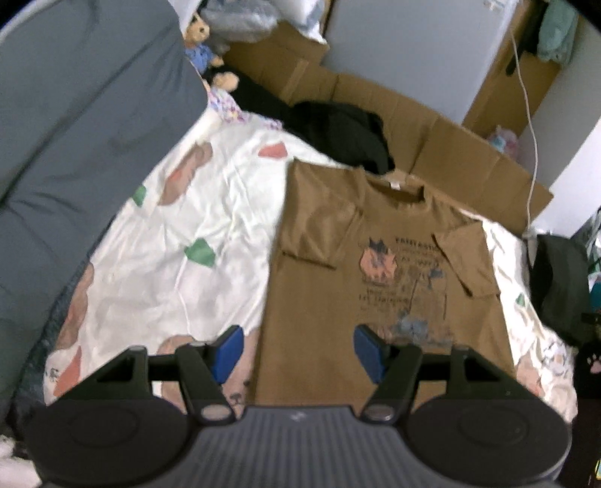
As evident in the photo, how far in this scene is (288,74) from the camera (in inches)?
25.20

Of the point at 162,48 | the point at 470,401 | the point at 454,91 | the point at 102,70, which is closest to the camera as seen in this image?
the point at 470,401

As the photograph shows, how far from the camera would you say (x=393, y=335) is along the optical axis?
0.44 m

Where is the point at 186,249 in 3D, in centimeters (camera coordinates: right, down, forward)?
(-20.0, -2.4, 46.1)

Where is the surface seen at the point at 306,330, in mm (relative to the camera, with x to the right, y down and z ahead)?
(12, 106, 418)

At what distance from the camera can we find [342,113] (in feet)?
2.05

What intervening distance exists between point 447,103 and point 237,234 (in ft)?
2.16

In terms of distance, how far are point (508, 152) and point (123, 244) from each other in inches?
43.30

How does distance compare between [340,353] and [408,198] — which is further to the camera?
[408,198]

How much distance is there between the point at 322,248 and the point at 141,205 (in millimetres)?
370

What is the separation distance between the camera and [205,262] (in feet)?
1.47

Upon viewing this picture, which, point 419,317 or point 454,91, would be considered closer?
point 419,317

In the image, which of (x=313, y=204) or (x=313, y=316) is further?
(x=313, y=204)

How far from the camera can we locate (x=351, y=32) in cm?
53.3

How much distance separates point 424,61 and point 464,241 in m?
0.49

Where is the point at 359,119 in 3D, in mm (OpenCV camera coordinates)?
(160, -375, 641)

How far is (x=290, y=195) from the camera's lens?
0.54 metres

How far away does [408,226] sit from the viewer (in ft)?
1.94

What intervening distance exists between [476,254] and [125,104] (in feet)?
2.65

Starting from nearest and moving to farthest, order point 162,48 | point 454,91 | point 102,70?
1. point 102,70
2. point 162,48
3. point 454,91

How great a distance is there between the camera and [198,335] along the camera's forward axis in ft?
1.27

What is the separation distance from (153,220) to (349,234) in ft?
1.28

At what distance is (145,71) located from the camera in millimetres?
342
